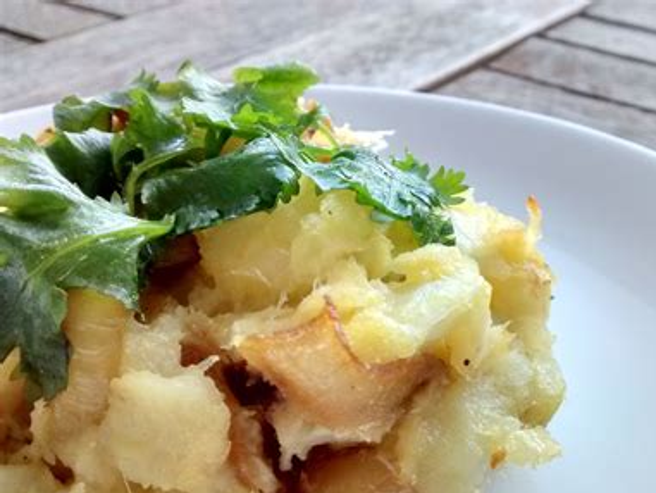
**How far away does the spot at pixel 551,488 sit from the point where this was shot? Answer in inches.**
About 9.9 in from the camera.

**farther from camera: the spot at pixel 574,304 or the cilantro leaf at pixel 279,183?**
The spot at pixel 574,304 is further away.

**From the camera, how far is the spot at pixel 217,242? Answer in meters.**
I'd say 0.231 m.

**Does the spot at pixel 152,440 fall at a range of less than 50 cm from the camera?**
yes

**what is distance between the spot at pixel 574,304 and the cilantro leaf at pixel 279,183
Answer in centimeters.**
~8.2 cm

